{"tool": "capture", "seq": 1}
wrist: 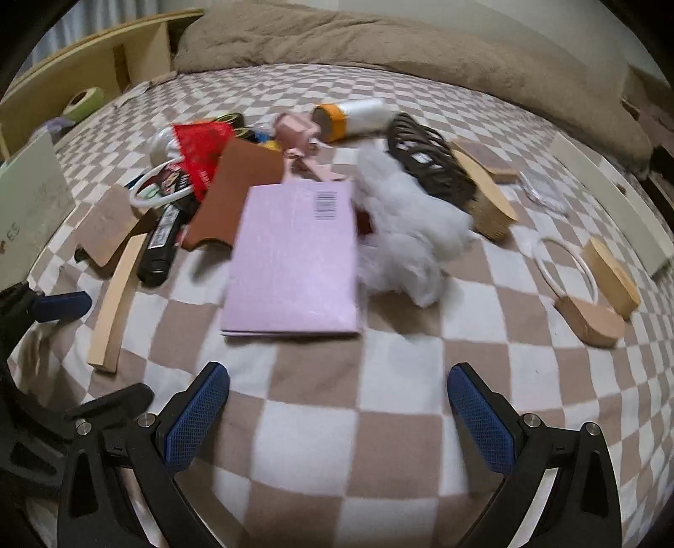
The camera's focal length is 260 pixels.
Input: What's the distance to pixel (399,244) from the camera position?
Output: Approximately 10.3 centimetres.
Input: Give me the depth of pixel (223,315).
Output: Approximately 11.5 centimetres.
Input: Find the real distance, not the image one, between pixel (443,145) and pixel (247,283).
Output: Approximately 16.7 centimetres.
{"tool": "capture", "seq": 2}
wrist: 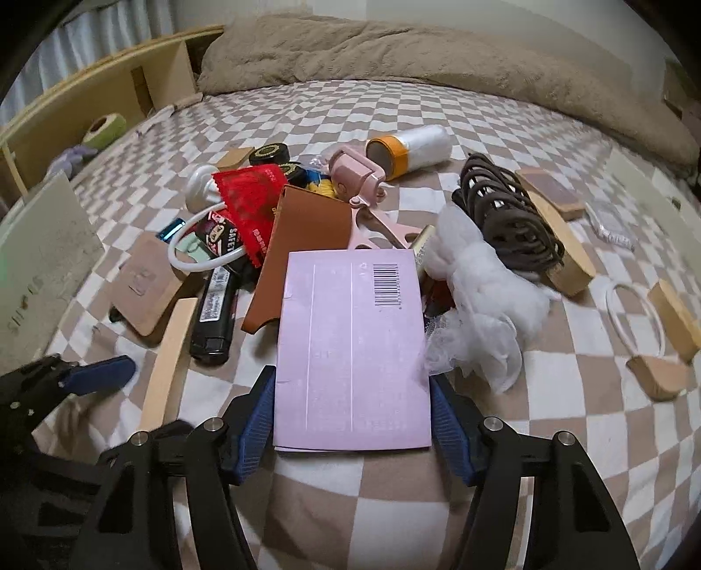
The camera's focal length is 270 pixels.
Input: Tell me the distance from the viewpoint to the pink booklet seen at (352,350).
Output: Approximately 11.1 centimetres.
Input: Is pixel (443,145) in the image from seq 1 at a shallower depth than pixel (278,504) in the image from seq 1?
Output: No.
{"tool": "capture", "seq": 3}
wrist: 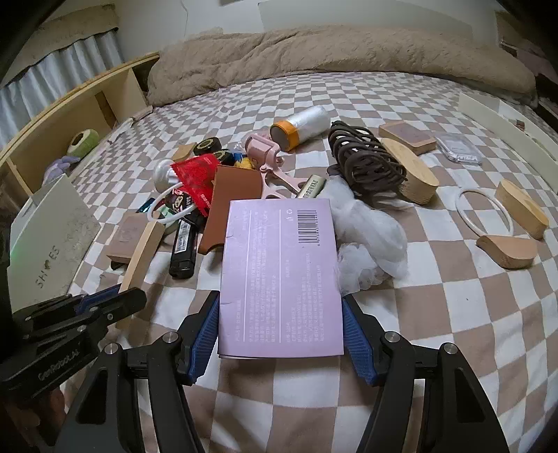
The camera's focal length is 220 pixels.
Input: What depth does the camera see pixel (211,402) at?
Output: Approximately 10.5 centimetres.
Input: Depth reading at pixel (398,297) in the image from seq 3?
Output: Approximately 12.6 centimetres.
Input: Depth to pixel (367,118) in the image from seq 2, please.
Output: Approximately 34.0 centimetres.
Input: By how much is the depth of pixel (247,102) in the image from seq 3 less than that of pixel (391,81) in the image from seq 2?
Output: 9.4 centimetres.
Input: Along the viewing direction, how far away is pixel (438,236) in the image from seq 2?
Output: Approximately 11.2 centimetres.
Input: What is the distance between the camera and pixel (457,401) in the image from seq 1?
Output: Approximately 9.5 centimetres.
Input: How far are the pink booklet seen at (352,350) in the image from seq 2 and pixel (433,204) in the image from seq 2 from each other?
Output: Approximately 15.2 centimetres.
